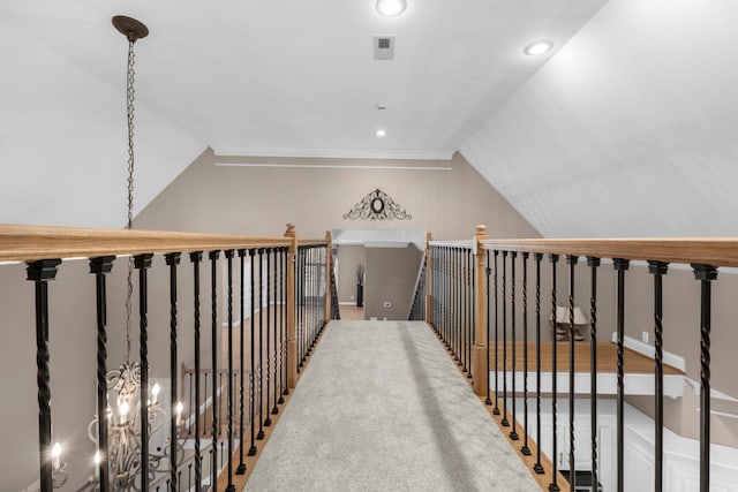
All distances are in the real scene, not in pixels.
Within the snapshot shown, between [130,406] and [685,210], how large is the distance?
15.8ft

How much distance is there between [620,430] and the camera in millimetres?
966

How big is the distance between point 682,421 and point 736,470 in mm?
563

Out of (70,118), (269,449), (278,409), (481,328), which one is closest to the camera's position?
(269,449)

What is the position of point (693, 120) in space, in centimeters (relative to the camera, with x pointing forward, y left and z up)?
(248, -220, 85)

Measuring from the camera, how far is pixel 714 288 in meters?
3.74

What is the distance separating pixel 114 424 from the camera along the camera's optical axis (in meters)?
2.59

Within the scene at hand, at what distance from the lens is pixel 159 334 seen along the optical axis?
5770 millimetres

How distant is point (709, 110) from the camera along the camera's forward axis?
2346 mm

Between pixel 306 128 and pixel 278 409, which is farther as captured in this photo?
pixel 306 128

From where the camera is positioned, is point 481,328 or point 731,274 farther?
point 731,274

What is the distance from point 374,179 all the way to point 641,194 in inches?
135

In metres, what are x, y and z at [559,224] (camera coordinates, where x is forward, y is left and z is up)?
(5.01, -2.61, 0.30)

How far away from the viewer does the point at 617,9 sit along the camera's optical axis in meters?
2.29

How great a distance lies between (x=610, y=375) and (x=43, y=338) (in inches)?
196

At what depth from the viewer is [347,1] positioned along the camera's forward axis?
7.70 feet

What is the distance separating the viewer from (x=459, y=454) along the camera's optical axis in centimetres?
160

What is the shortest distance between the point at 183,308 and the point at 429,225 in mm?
4206

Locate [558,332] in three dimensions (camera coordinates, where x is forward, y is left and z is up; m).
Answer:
(5.45, -2.83, -1.29)

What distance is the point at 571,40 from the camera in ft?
9.00

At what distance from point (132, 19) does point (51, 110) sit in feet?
4.58

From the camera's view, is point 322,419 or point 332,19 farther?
point 332,19

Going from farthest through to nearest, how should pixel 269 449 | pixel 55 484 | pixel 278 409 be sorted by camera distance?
1. pixel 55 484
2. pixel 278 409
3. pixel 269 449
